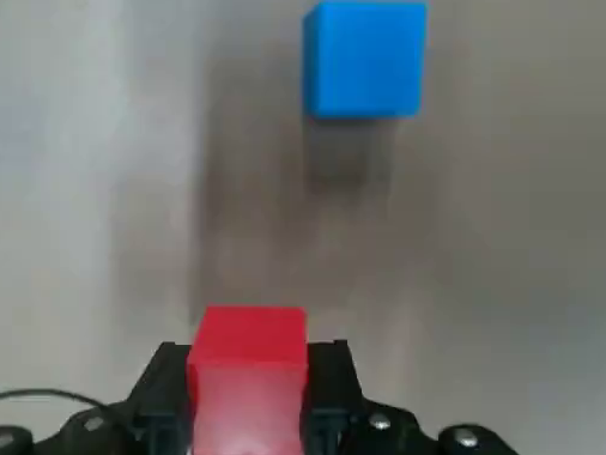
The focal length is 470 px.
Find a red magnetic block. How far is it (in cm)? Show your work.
Location: (248, 393)
Edges: (189, 381), (305, 384)
Size in the image = √((305 − 189)² + (384 − 381)²) = 116 px
Physical size ≈ 3.1 cm
Distance = focal length × physical size / size in the image = 470 × 3.1 / 116 = 12.6 cm
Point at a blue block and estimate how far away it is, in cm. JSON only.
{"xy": [364, 58], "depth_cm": 15.1}
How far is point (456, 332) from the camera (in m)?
0.22
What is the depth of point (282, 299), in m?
0.21
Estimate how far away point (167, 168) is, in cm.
18.7
